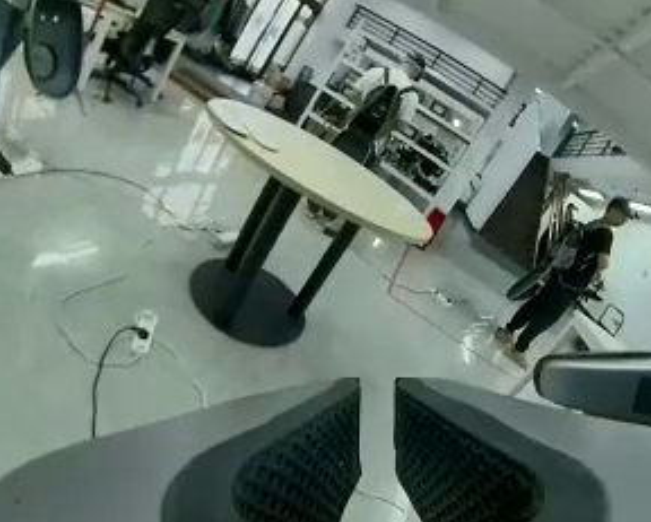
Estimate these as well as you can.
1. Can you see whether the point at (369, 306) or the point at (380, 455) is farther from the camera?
point at (369, 306)
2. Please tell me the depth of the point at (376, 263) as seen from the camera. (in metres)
2.87
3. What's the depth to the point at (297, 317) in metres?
1.68
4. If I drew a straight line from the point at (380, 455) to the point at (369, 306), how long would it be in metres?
1.05
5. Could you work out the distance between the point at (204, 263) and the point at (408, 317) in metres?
1.39
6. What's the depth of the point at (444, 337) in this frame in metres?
2.35
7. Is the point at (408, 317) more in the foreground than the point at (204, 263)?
no
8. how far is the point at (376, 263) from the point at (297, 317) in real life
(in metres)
1.35
